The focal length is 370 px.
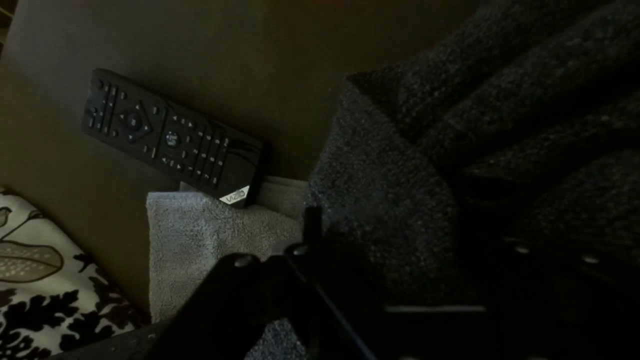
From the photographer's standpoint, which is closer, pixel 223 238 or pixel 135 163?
pixel 223 238

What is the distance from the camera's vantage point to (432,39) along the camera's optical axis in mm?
254

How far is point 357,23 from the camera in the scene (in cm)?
26.5

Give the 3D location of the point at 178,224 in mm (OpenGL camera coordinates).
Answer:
(-122, -36, -311)

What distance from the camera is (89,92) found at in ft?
0.991

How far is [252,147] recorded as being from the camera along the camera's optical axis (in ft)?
0.892

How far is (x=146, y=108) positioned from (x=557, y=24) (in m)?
0.278

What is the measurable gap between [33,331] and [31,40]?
269 millimetres

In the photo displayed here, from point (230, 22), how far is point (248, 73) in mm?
42

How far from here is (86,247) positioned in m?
0.367

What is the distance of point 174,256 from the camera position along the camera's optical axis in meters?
0.318

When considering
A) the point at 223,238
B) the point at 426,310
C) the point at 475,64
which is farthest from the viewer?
the point at 223,238

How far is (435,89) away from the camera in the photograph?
0.190m

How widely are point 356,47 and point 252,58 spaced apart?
0.268ft

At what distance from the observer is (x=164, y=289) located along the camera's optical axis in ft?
1.064

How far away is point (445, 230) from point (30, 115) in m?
0.418

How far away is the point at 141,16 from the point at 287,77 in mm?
144

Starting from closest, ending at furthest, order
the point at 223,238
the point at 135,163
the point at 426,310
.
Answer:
the point at 426,310 → the point at 223,238 → the point at 135,163

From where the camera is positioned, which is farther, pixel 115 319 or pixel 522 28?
pixel 115 319

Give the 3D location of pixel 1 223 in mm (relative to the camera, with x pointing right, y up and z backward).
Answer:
(-317, -40, -364)

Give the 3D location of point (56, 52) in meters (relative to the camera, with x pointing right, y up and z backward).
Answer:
(-0.251, 0.124, -0.348)

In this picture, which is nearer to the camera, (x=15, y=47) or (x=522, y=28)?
(x=522, y=28)

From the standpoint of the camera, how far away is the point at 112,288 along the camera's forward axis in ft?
1.155
